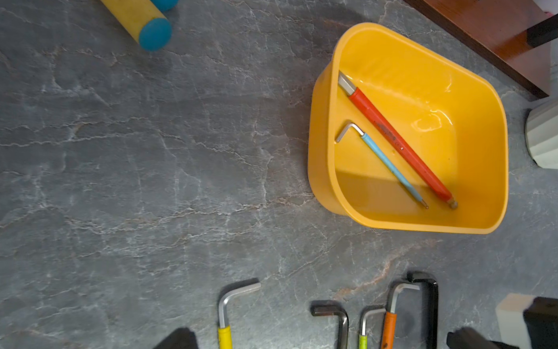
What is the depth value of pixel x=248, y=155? Maybe 24cm.
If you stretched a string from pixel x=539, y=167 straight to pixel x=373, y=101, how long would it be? Roughly 39cm.
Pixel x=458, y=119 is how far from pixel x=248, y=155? They're about 27cm apart.
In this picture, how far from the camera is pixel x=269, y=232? That's 24cm.
